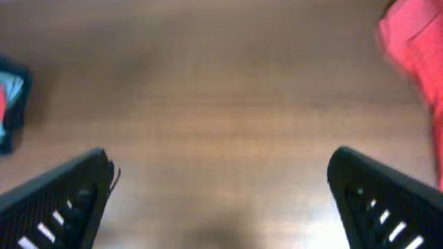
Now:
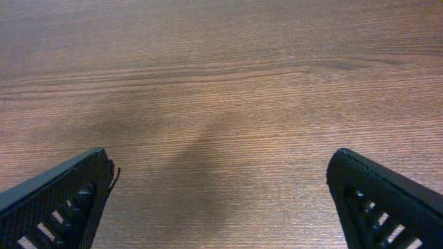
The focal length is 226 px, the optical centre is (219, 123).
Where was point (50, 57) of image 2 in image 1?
[146, 92]
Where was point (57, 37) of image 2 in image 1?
[145, 74]
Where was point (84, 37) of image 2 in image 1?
[163, 76]
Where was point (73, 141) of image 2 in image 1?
[176, 154]
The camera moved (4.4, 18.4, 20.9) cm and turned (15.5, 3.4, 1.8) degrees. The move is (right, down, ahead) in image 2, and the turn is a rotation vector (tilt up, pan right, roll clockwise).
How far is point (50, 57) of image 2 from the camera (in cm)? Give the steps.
In image 1: (146, 92)
Lens distortion: small
With the camera's turn undone = (146, 92) rotated by (-15.5, -3.4, -1.8) degrees = (131, 156)
Parallax in y = 156 - 57 = 99 px
Pixels from centre = 156 - 123 = 33 px
Depth = (focal length × move down - pixels from centre × move ahead) / parallax = (226 × 18.4 - 33 × 20.9) / 99 = (4158.4 - 689.7) / 99 = 3468.7 / 99 = 35.0 cm
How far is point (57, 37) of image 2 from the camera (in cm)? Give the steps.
In image 1: (145, 74)
Lens distortion: small
With the camera's turn undone = (145, 74) rotated by (-15.5, -3.4, -1.8) degrees = (131, 138)
Parallax in y = 138 - 37 = 101 px
Pixels from centre = 138 - 123 = 15 px
Depth = (focal length × move down - pixels from centre × move ahead) / parallax = (226 × 18.4 - 15 × 20.9) / 101 = (4158.4 - 313.5) / 101 = 3844.9 / 101 = 38.1 cm
